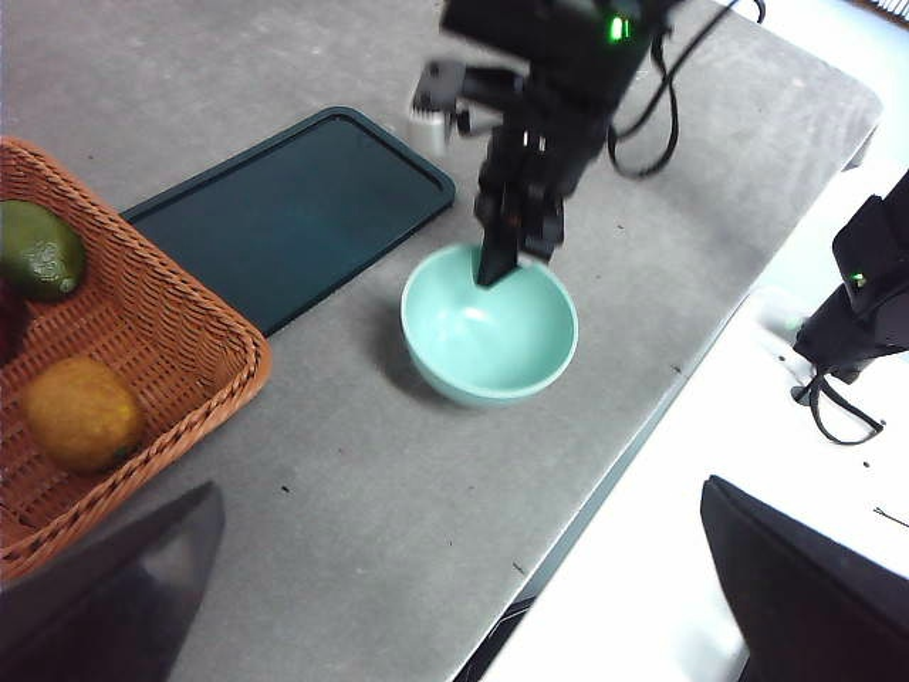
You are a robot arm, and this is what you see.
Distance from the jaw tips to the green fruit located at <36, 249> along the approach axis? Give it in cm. Around 30.7 cm.
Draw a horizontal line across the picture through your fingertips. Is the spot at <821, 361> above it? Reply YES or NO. YES.
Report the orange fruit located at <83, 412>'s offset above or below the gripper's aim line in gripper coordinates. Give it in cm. Down by 9.4 cm.
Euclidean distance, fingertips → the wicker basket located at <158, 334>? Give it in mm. Around 385 mm.
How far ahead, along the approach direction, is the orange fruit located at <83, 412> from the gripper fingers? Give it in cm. Around 22.2 cm.
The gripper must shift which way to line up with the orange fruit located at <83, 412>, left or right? Left.
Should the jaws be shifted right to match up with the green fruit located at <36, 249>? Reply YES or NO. NO.
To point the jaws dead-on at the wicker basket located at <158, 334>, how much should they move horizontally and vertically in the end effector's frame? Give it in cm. Left by 21.1 cm, down by 8.0 cm.
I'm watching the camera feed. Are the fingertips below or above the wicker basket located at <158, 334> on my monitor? Below.
